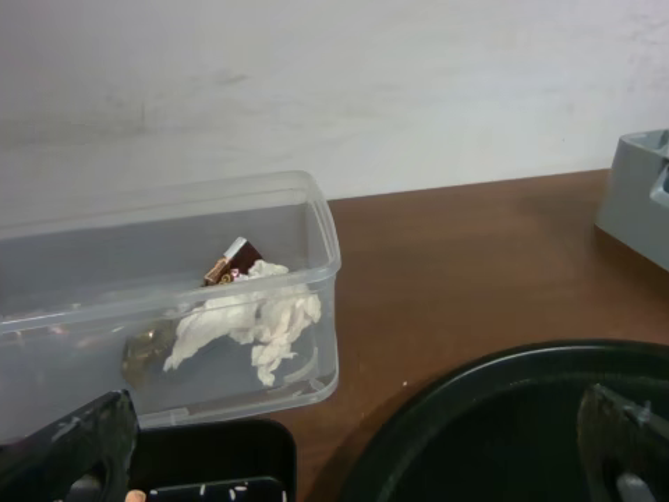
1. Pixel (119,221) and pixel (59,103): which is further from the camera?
pixel (59,103)
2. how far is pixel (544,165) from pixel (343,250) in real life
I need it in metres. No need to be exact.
0.34
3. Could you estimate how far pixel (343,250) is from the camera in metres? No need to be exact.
0.50
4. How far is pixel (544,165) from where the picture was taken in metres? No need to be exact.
0.64
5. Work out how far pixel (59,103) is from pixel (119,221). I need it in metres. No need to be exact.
0.20
